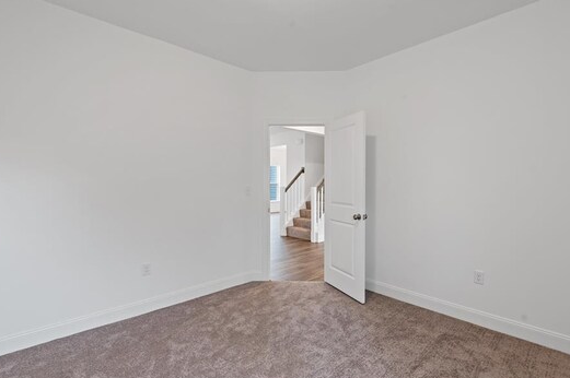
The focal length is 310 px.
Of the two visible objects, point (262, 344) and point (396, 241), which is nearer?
point (262, 344)

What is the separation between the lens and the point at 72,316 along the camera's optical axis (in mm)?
2593

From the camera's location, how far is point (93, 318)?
8.82 feet

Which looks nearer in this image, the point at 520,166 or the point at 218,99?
the point at 520,166

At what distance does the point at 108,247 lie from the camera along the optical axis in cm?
279

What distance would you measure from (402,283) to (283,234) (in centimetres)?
400

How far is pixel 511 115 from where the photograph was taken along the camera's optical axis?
2.41m

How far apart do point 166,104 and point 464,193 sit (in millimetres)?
2975

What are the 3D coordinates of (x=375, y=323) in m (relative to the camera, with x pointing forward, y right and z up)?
(2.67, 0.81, -1.19)

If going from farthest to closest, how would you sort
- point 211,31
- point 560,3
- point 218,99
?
point 218,99 → point 211,31 → point 560,3

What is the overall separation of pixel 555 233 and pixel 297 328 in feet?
7.03

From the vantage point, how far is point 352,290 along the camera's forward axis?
128 inches

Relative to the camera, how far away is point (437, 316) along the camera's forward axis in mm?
2813

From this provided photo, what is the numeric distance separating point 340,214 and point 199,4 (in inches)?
95.0

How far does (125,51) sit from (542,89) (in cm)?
348

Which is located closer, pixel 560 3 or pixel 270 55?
pixel 560 3

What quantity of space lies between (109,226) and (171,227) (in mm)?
561

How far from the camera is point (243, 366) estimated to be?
2095 millimetres

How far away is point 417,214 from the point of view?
3073 millimetres

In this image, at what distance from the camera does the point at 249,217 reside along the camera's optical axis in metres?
3.84

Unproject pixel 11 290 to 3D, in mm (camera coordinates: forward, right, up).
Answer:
(2341, -1990, -740)

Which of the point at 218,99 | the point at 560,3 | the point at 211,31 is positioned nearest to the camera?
the point at 560,3

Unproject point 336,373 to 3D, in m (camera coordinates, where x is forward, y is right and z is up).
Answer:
(1.99, 0.34, -1.20)
